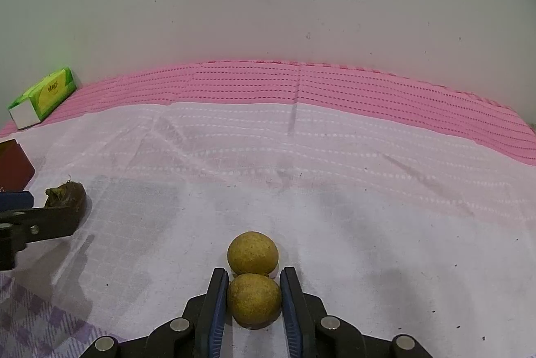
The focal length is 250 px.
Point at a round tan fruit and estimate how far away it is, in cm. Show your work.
Position in the image: (251, 252)
Endpoints: (227, 253), (278, 253)
Size in pixels = 278 - 227 = 51 px
True size ≈ 2.5 cm
Distance = focal length · true size / size in pixels = 250 · 2.5 / 51 = 12.3 cm
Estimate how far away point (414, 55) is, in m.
0.278
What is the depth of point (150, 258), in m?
0.140
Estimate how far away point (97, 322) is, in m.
0.113
